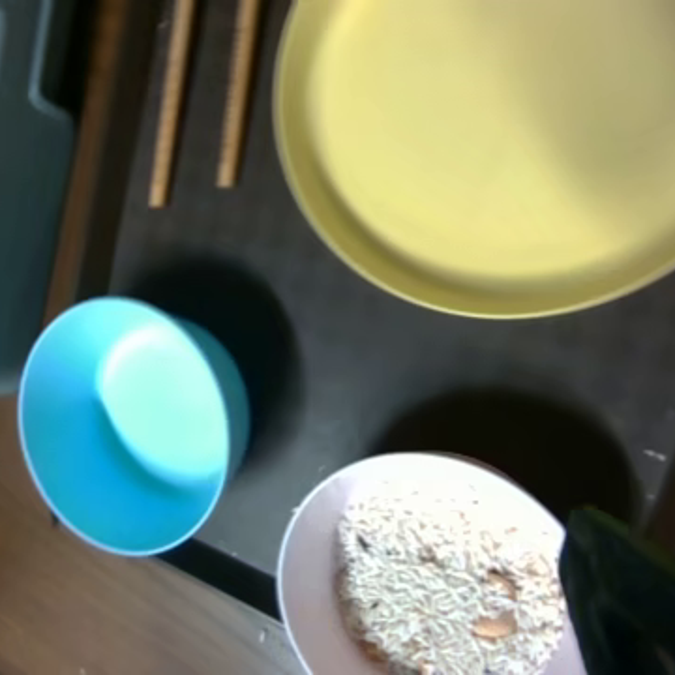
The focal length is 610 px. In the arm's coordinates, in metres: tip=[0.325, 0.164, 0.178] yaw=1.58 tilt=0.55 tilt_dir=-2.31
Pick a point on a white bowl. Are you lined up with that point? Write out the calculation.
White bowl: at (308, 565)
Going straight down, the gripper lands at: (441, 392)
Error right in the picture ≈ -0.052 m
Error up in the picture ≈ -0.078 m
Picture right, in the arm's axes = (cos(yaw), sin(yaw)) = (cos(1.58), sin(1.58)) = (-0.009, 1.000)
Picture up, in the arm's axes = (-sin(yaw), cos(yaw)) = (-1.000, -0.009)
Move = error right × picture right + error up × picture up = -0.052 × (-0.009, 1.000) + (-0.078) × (-1.000, -0.009) = (0.078, -0.051) m
Target = tip + move = (0.325, 0.164) + (0.078, -0.051) = (0.403, 0.113) m
Distance to move = √(0.078² + (-0.051)²) = 0.093 m
Lined up (within 0.02 m)? 0.093 ≥ 0.02, so no
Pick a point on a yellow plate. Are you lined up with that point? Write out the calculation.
Yellow plate: at (533, 143)
Going straight down, the gripper lands at: (441, 392)
Error right in the picture ≈ 0.034 m
Error up in the picture ≈ 0.104 m
Picture right, in the arm's axes = (cos(yaw), sin(yaw)) = (cos(1.58), sin(1.58)) = (-0.009, 1.000)
Picture up, in the arm's axes = (-sin(yaw), cos(yaw)) = (-1.000, -0.009)
Move = error right × picture right + error up × picture up = 0.034 × (-0.009, 1.000) + 0.104 × (-1.000, -0.009) = (-0.104, 0.033) m
Target = tip + move = (0.325, 0.164) + (-0.104, 0.033) = (0.221, 0.197) m
Distance to move = √((-0.104)² + 0.033²) = 0.109 m
Lined up (within 0.02 m)? 0.109 ≥ 0.02, so no
